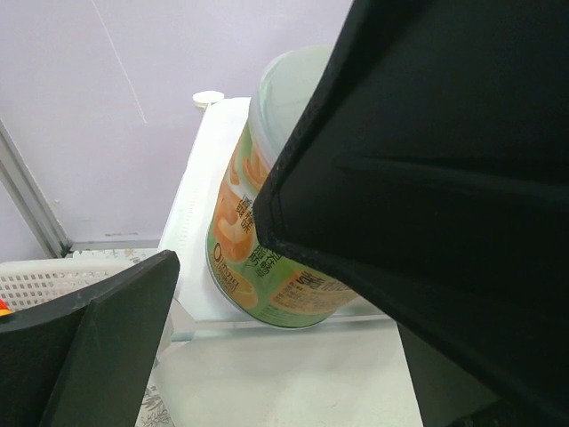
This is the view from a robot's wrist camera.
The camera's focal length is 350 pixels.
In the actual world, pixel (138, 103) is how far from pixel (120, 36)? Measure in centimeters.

about 9.3 centimetres

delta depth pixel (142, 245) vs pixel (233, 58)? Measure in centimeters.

about 18.2 centimetres

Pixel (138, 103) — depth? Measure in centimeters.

about 52.0 centimetres

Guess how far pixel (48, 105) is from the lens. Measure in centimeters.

about 51.6 centimetres

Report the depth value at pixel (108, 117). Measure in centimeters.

about 53.1 centimetres

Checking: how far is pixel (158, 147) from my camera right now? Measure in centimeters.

about 56.6 centimetres

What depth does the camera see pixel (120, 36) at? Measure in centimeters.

about 46.2 centimetres

